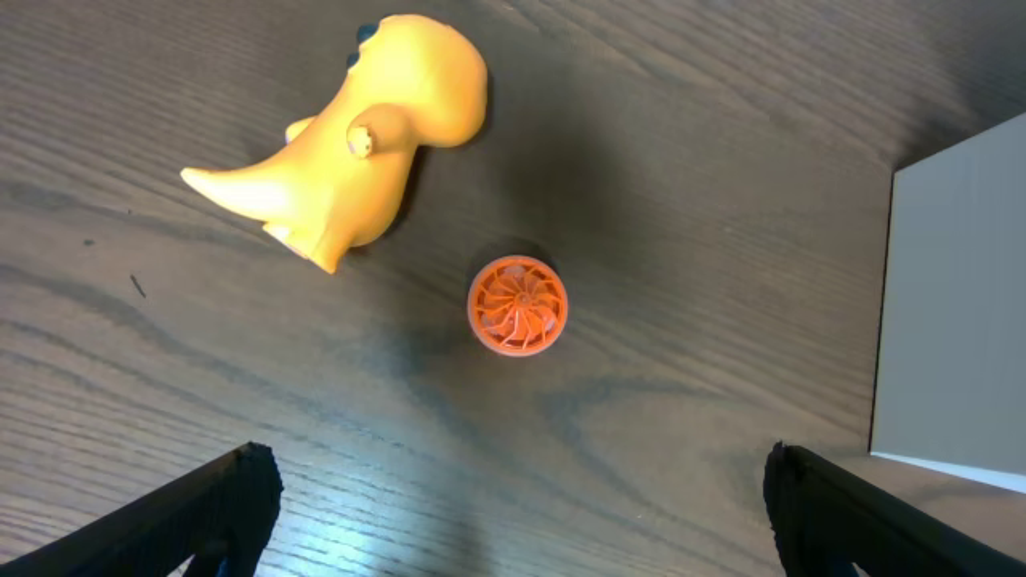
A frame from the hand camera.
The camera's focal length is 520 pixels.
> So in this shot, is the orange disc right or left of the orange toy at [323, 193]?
Right
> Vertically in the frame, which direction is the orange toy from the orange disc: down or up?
Up
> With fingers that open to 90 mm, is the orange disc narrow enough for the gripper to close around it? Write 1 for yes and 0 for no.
1
